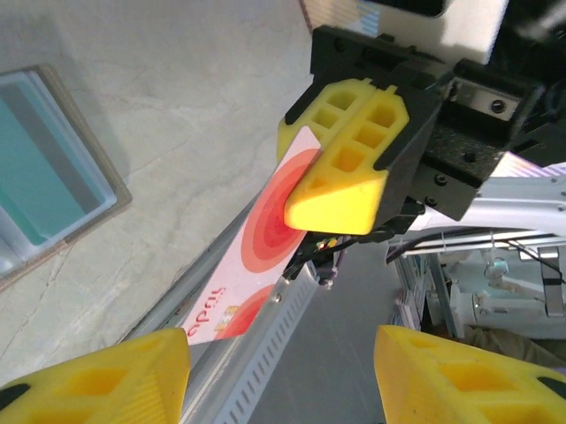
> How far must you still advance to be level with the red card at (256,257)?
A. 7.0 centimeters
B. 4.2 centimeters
B
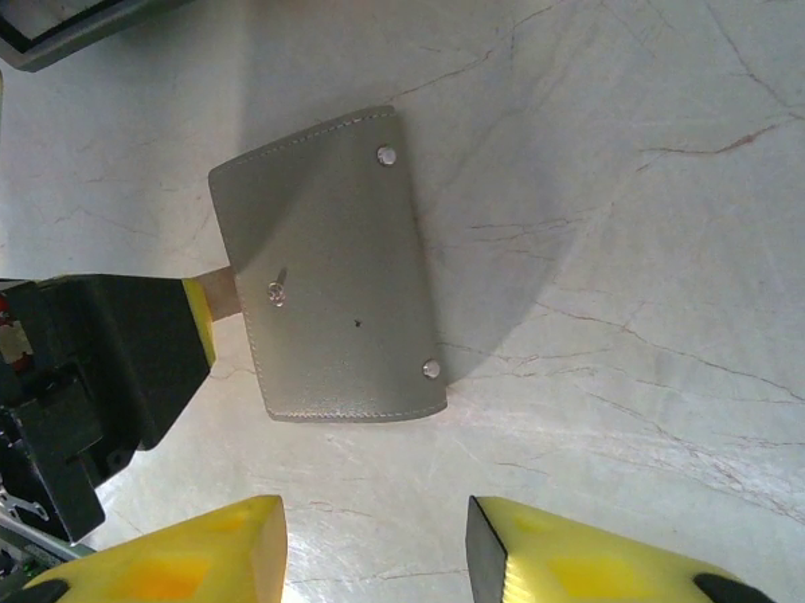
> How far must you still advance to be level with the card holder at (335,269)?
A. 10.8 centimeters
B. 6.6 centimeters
A
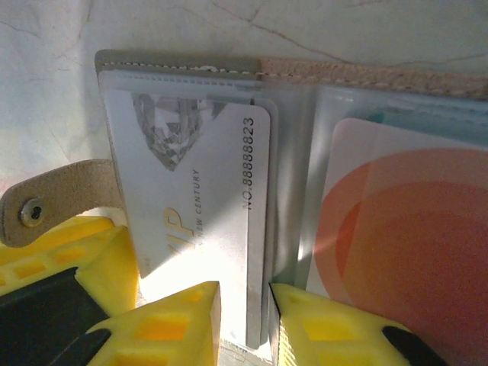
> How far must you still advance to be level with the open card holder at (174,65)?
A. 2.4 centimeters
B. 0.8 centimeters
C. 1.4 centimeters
A
